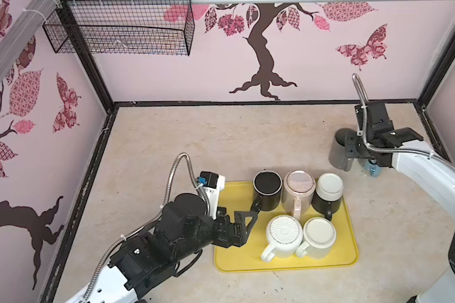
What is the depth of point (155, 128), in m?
1.163
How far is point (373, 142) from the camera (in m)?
0.664
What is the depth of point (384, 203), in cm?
97.4
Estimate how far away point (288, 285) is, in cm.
83.3
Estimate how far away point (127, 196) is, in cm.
98.6
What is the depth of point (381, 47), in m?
1.130
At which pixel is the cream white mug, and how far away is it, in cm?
(319, 232), 83.9 cm
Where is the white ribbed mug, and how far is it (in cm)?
(284, 234), 82.2 cm
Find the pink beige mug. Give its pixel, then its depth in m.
(299, 188), 0.854 m
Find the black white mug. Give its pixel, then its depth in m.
(326, 200), 0.901 m
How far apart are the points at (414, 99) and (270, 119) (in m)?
0.560
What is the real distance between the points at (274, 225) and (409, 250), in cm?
38.0
